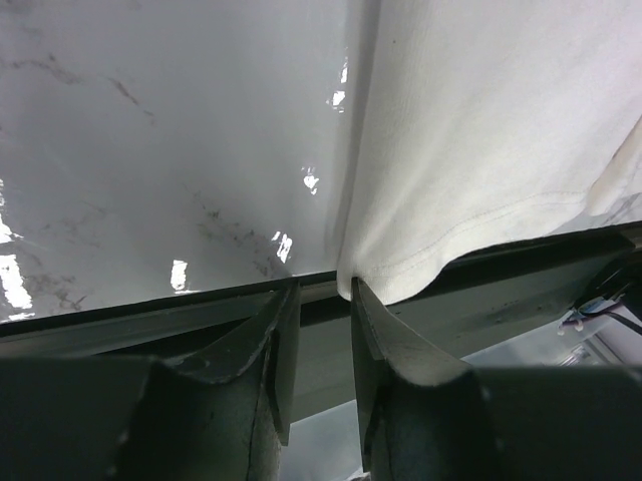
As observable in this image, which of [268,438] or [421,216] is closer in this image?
[268,438]

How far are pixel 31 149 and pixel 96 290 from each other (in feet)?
0.143

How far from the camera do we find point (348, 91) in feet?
0.300

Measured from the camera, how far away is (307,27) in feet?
0.249

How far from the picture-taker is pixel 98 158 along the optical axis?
0.076m

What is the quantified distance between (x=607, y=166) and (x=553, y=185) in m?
0.041

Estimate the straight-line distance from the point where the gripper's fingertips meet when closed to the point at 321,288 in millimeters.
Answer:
9

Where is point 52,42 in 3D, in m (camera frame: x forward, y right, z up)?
(0.060, -0.042, 0.031)

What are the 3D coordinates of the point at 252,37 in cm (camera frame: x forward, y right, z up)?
(7.3, -1.4, 3.8)

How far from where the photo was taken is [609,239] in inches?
12.68

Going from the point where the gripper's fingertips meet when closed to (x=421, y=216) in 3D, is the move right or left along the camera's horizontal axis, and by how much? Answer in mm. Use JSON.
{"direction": "right", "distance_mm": 36}

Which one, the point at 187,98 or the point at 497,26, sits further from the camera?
the point at 497,26

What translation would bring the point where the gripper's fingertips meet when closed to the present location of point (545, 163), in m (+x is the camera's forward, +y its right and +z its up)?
(0.012, 0.092, 0.051)

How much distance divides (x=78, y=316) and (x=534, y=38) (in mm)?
150

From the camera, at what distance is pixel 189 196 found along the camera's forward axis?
0.305ft

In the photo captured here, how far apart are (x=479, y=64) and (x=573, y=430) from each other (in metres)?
0.100

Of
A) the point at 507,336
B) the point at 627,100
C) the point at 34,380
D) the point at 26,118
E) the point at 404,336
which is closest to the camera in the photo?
the point at 34,380

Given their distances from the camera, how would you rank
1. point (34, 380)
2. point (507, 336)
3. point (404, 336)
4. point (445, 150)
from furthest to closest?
point (507, 336)
point (445, 150)
point (404, 336)
point (34, 380)

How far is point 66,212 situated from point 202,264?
1.50 inches

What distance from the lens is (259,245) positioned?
11.8 cm

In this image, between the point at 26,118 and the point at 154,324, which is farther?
the point at 154,324

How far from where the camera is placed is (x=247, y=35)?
2.84 inches

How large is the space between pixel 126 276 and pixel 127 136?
0.042 m

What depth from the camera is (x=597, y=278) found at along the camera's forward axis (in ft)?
1.174

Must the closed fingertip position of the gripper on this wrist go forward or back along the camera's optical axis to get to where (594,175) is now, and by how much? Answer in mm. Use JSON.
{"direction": "forward", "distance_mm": 44}

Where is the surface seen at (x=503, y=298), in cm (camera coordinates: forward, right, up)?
(27.2, 12.3, -3.9)

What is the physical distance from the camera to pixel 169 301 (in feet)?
0.404
